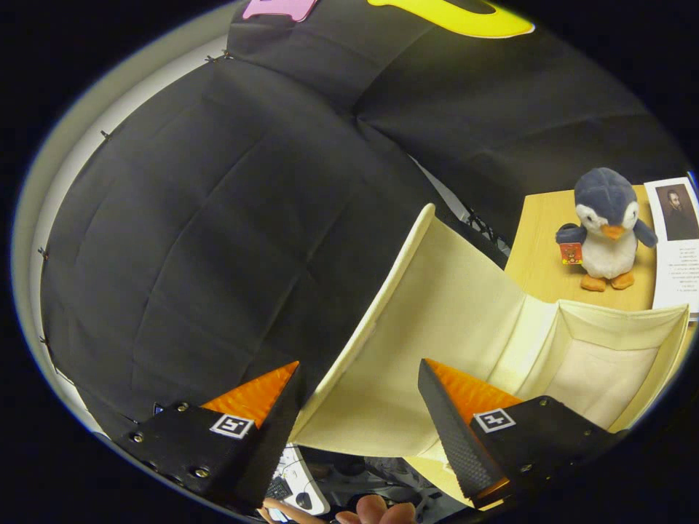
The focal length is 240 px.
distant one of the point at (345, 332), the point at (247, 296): the point at (345, 332)
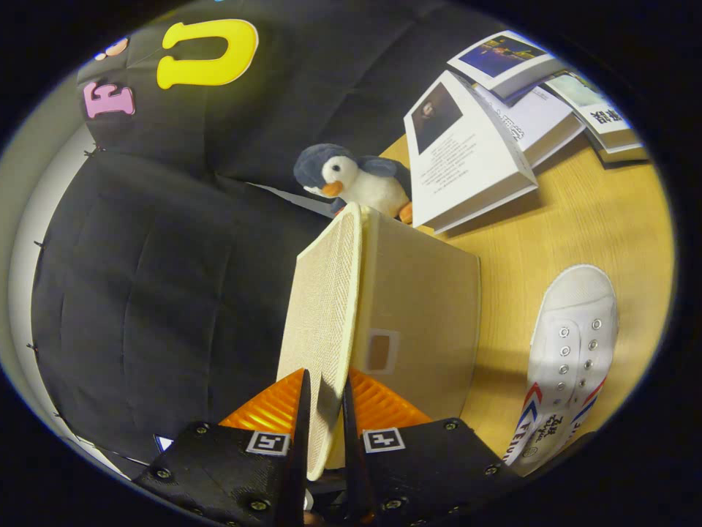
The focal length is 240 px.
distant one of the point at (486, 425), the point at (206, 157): the point at (206, 157)
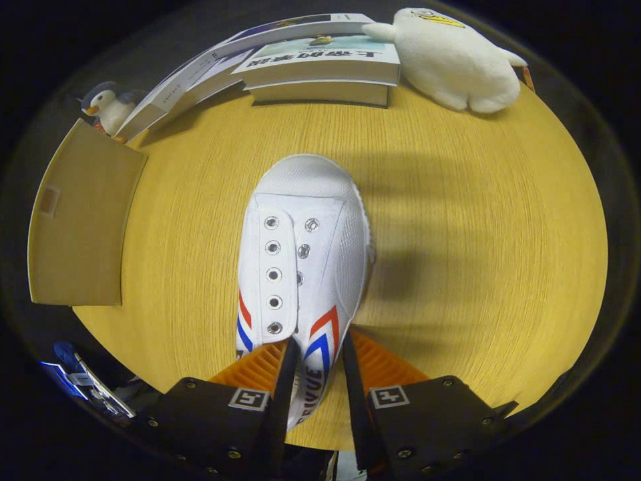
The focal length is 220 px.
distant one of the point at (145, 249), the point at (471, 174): the point at (145, 249)
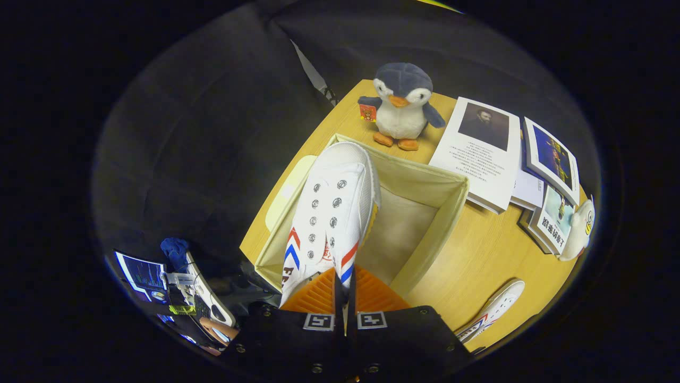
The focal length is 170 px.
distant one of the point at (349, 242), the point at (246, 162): the point at (246, 162)
